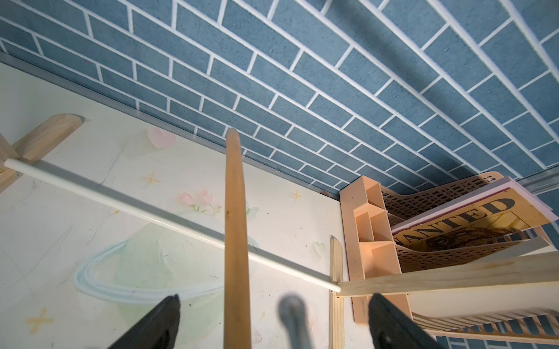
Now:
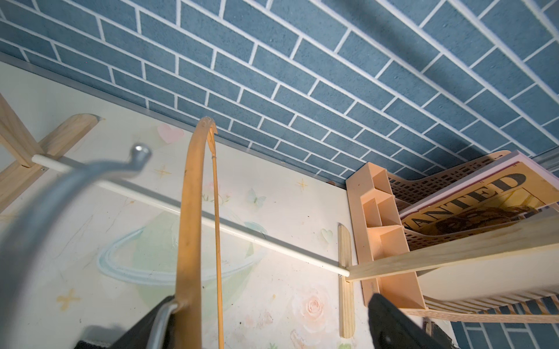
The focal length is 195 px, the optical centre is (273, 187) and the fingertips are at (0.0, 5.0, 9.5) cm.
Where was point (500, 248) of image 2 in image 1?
[492, 280]
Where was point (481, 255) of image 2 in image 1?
[474, 285]
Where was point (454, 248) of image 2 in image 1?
[446, 275]
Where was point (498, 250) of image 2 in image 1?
[491, 282]
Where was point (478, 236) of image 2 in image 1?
[471, 266]
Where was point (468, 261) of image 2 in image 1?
[461, 289]
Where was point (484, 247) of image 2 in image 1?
[477, 277]
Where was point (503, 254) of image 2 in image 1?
[496, 286]
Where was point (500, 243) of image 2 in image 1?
[493, 275]
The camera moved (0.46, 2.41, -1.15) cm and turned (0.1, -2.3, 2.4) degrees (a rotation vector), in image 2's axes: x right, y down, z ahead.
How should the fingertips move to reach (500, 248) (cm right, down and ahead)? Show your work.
Same point in image 1: (492, 280)
Lens distortion: small
Without the rotation = (492, 280) rotated by (-0.1, 2.3, -2.4) degrees = (515, 275)
Shift in y = 275 - 248 = 27 px
Pixels from centre = 275 - 187 = 88 px
Depth = (focal length · move down - pixels from centre · move ahead) / shift = (195 · 2.41 - 88 · (-1.15)) / 27 = (469.95 - (-101.2)) / 27 = 571.15 / 27 = 21.2 cm
Right of the camera ≈ 24.8 cm
Down from the camera ≈ 6.1 cm
From the fingertips = (right, down, depth) - fingertips = (24.8, 6.1, 21.2) - (0.0, 5.0, 9.5) = (24.8, 1.1, 11.7) cm
Between the fingers? no
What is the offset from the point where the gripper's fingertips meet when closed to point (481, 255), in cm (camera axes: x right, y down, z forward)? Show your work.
Same point in image 1: (474, 285)
Lens distortion: small
Without the rotation = (474, 285) rotated by (-0.1, 2.3, -2.4) degrees = (495, 281)
Shift in y = 281 - 255 = 26 px
Pixels from centre = 281 - 187 = 94 px
Depth = (focal length · move down - pixels from centre · move ahead) / shift = (195 · 2.41 - 94 · (-1.15)) / 26 = (469.95 - (-108.1)) / 26 = 578.05 / 26 = 22.2 cm
Right of the camera ≈ 23.8 cm
Down from the camera ≈ 7.2 cm
From the fingertips = (right, down, depth) - fingertips = (23.8, 7.2, 22.2) - (0.0, 5.0, 9.5) = (23.8, 2.2, 12.7) cm
Between the fingers? no
